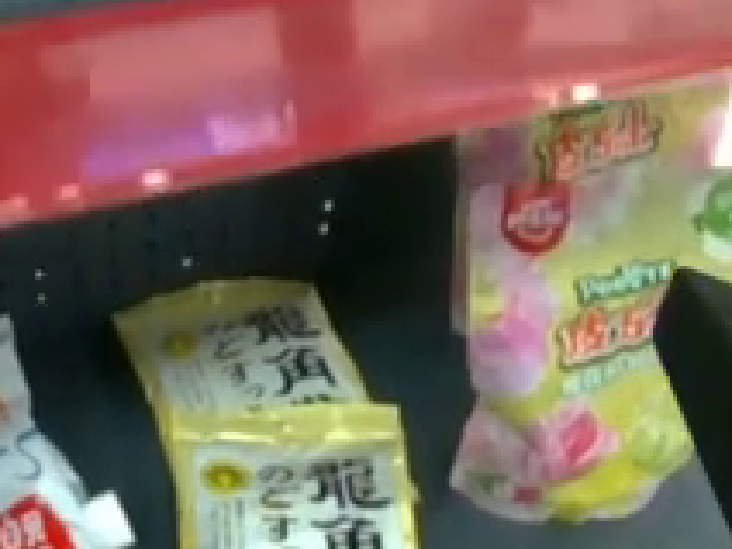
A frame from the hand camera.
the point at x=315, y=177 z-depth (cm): 72.2
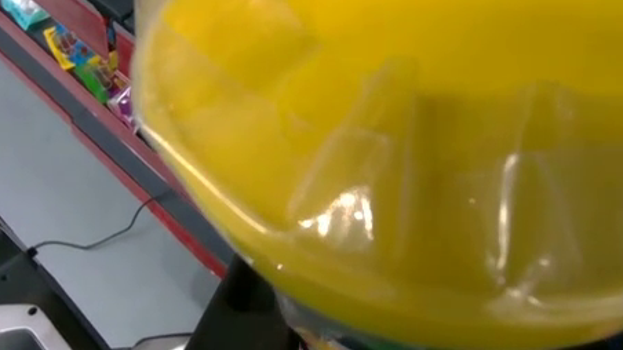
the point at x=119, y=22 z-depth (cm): 40.2
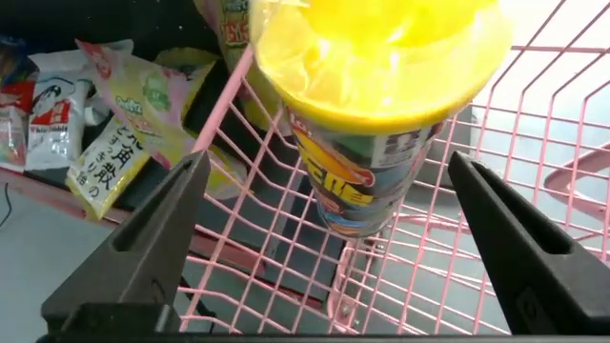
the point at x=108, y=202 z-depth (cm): 45.3
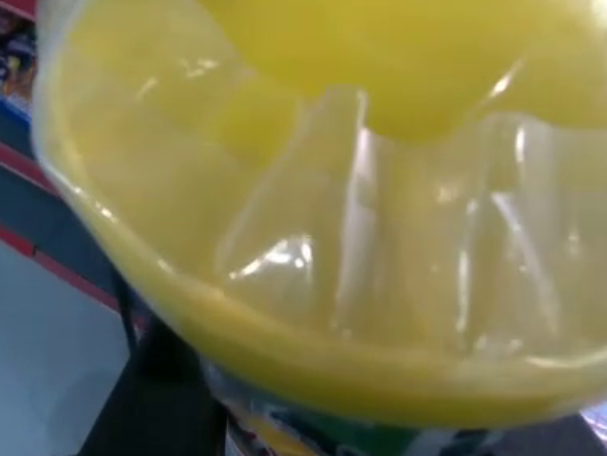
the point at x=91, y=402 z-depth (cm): 112.2
